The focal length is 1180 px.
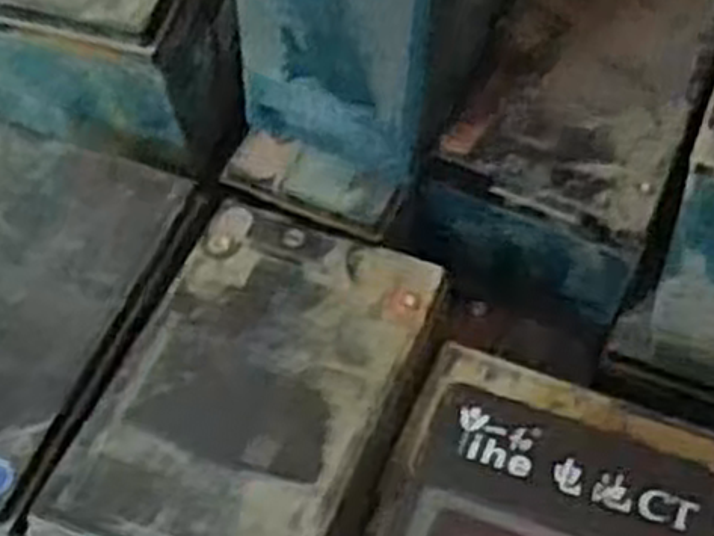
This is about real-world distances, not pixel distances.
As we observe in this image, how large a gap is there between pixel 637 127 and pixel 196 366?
20.6cm

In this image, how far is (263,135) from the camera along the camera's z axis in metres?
0.507

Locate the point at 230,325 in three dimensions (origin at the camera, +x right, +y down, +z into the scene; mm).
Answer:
(-47, 21, 444)

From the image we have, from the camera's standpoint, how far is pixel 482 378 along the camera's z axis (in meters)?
0.443

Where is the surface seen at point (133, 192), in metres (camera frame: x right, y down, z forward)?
(-0.088, -0.030, 0.473)

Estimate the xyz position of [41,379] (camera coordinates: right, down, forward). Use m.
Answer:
(-0.111, 0.040, 0.429)

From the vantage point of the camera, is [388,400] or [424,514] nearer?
[424,514]

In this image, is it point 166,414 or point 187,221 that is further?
point 187,221

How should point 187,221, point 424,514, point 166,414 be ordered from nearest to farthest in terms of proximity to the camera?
point 424,514 → point 166,414 → point 187,221

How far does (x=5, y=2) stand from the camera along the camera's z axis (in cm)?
47.6

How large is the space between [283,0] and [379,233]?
0.369ft

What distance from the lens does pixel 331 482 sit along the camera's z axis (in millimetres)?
403

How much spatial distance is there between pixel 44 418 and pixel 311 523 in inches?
4.02

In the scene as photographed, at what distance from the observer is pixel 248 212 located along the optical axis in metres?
0.475

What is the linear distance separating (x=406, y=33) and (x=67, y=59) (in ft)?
0.513

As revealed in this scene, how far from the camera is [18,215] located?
463 millimetres

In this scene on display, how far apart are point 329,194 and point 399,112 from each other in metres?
0.061

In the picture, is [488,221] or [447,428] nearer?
[447,428]

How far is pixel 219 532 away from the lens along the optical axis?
39.5cm

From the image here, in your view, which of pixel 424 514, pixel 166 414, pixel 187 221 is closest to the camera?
pixel 424 514

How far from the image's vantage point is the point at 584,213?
1.533 ft

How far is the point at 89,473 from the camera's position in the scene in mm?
410

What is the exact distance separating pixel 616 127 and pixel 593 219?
1.87 inches
